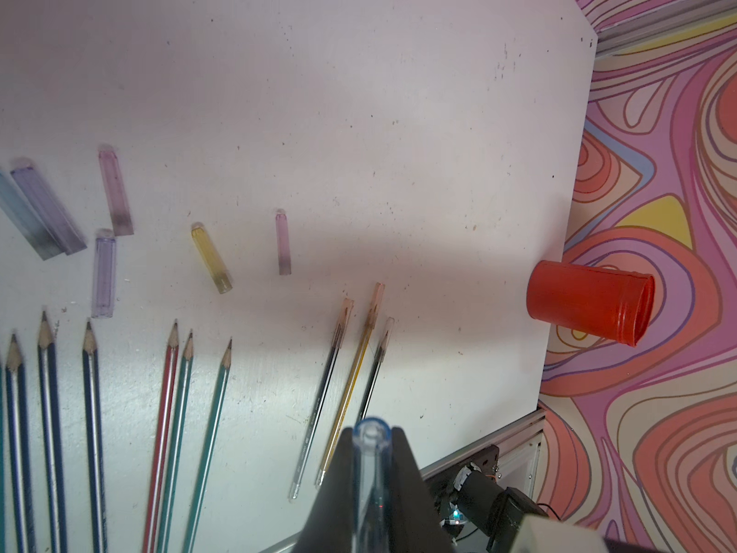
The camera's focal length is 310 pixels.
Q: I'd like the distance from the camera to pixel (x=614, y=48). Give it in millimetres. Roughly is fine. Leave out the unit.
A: 607
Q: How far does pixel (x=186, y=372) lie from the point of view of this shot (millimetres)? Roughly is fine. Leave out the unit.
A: 230
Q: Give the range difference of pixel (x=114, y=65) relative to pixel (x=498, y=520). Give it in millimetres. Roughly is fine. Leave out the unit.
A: -227
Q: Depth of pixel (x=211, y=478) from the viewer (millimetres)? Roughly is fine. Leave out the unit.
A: 255
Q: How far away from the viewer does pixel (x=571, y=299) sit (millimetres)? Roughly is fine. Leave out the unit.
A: 494
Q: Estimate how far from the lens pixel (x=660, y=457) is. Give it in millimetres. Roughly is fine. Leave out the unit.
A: 533
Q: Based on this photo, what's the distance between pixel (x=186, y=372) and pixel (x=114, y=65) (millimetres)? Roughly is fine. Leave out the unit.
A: 191
